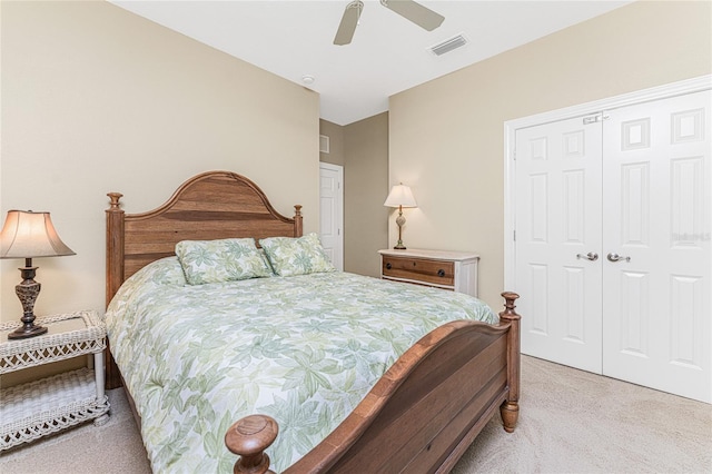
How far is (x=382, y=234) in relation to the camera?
4562 millimetres

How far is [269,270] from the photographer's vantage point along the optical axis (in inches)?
104

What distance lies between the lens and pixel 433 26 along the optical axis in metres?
2.04

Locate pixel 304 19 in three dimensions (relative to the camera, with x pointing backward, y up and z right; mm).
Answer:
(-2539, 1744, -415)

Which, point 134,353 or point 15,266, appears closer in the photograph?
point 134,353

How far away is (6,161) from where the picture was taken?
6.55 feet

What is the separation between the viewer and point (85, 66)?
229 centimetres

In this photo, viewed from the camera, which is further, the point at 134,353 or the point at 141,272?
the point at 141,272

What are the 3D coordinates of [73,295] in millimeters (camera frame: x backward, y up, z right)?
(-2256, -416, -2009)

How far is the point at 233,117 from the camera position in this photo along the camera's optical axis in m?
3.12

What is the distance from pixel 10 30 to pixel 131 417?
2.57 metres

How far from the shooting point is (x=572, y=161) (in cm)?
267

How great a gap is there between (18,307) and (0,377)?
432 mm

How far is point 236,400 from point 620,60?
11.0 ft

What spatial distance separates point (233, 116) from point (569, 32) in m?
3.08

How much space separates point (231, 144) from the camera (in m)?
3.13

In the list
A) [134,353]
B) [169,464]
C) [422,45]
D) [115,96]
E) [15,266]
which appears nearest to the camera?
[169,464]

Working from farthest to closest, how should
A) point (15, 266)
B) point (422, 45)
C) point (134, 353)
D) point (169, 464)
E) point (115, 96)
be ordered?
point (422, 45)
point (115, 96)
point (15, 266)
point (134, 353)
point (169, 464)

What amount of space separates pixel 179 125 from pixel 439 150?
2.59 meters

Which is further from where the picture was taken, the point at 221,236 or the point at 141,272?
the point at 221,236

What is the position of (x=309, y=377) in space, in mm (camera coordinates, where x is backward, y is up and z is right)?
(-946, -420, -138)

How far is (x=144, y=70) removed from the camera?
257cm

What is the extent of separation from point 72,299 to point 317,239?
6.13 ft
